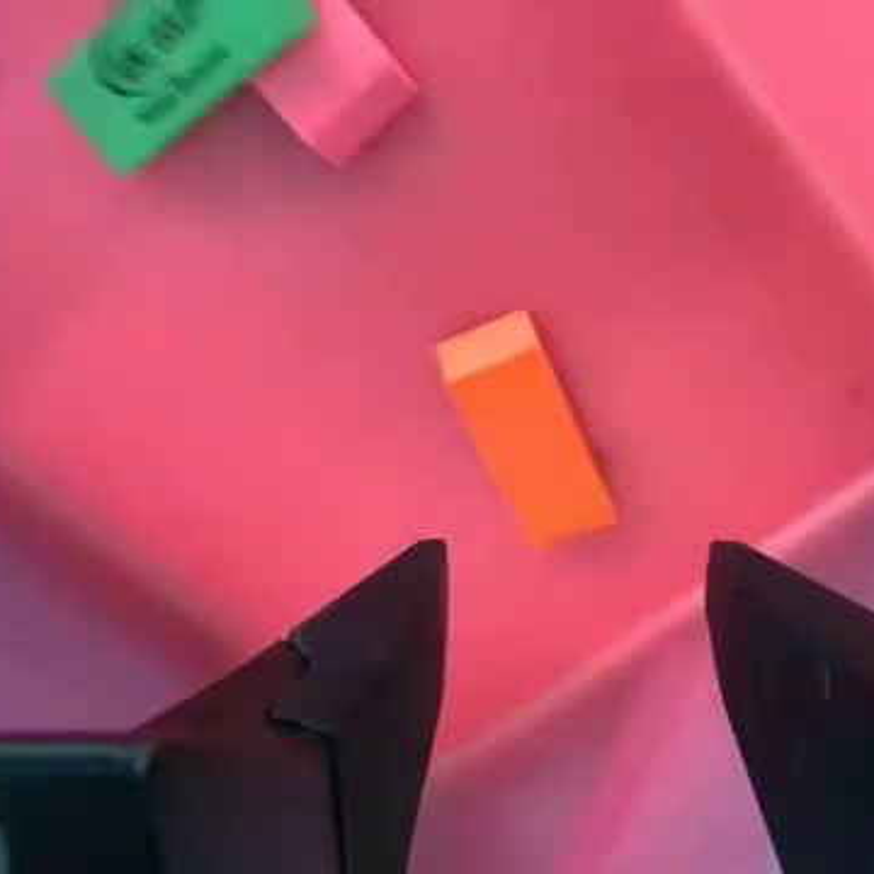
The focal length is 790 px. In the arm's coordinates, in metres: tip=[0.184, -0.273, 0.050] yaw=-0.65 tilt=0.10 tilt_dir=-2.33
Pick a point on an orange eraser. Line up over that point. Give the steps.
Orange eraser: at (496, 365)
Going straight down, the gripper lands at: (573, 415)
Offset right in the picture ≈ -0.015 m
Offset up in the picture ≈ 0.011 m
Picture right, in the arm's axes = (cos(yaw), sin(yaw)) = (cos(-0.65), sin(-0.65)) = (0.796, -0.605)
Picture up, in the arm's axes = (-sin(yaw), cos(yaw)) = (0.605, 0.796)
Move = offset right × picture right + offset up × picture up = -0.015 × (0.796, -0.605) + 0.011 × (0.605, 0.796) = (-0.005, 0.018) m
Target = tip + move = (0.184, -0.273) + (-0.005, 0.018) = (0.179, -0.255) m
Length of the move = √((-0.005)² + 0.018²) = 0.019 m
Lined up before the move (within 0.02 m)? 0.019 < 0.02, so yes
